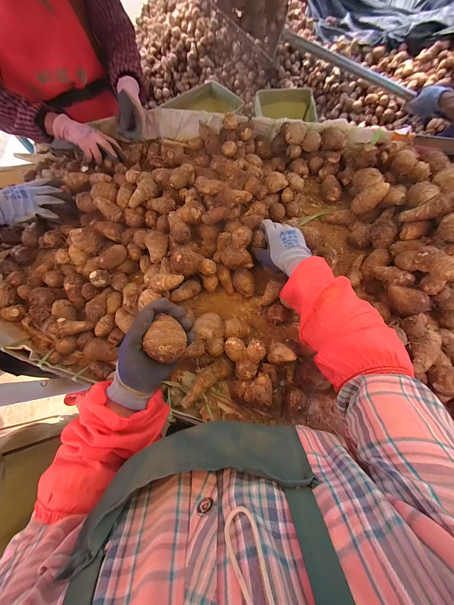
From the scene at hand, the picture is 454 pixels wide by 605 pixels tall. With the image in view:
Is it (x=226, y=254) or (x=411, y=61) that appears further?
(x=411, y=61)

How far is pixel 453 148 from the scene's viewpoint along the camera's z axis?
0.513m

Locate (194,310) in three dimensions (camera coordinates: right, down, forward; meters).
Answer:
(-0.076, 0.019, 0.526)

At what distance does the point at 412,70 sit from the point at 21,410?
3178 millimetres

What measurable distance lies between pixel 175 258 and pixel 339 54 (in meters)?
2.052

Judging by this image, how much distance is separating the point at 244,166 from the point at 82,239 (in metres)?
0.440

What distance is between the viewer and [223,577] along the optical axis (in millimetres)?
144

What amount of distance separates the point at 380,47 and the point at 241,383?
2.391m

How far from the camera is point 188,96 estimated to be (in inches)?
41.26

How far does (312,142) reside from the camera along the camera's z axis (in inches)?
23.15

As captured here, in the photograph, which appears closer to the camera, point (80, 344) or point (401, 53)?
point (80, 344)

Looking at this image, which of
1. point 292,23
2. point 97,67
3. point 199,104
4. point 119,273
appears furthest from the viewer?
point 292,23

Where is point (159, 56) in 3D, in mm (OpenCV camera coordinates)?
(-503, -1830, 1684)

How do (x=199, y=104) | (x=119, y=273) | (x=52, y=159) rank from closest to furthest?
(x=119, y=273) < (x=52, y=159) < (x=199, y=104)

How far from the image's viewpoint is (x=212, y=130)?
0.694 m

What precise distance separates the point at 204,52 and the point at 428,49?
4.759ft

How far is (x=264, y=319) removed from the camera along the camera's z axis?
497mm

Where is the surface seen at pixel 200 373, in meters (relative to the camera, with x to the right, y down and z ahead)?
(-0.048, 0.130, 0.413)

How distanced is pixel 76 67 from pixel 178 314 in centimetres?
79.0

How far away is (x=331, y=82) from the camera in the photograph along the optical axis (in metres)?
1.581

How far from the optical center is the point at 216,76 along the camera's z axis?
1.625 meters

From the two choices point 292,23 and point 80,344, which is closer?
point 80,344

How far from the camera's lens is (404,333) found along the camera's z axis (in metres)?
0.405
